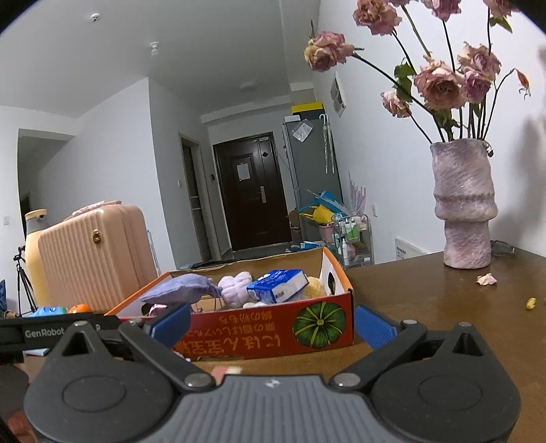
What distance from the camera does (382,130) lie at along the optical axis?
1.237m

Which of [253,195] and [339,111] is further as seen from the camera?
[253,195]

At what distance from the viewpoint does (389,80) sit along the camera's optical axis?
92.8cm

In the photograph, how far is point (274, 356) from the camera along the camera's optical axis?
0.281 meters

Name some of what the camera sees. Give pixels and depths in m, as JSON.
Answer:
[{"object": "pouch", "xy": [181, 288], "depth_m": 0.316}]

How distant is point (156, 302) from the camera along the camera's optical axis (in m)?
0.336

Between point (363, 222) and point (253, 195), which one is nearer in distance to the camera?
point (363, 222)

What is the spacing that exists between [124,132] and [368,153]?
2.724m

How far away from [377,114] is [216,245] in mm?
3447

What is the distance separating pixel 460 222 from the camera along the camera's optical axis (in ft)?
1.223

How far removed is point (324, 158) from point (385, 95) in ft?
8.430

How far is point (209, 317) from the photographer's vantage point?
0.270m

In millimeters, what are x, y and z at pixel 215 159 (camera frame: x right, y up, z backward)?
(-1133, 1698, -4683)

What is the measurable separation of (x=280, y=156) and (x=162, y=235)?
282.7 cm

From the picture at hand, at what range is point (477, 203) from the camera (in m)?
0.335

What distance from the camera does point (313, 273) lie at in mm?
487

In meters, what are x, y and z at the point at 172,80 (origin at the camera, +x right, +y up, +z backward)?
(-1.331, 2.181, -2.637)

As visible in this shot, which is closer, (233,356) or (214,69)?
(233,356)
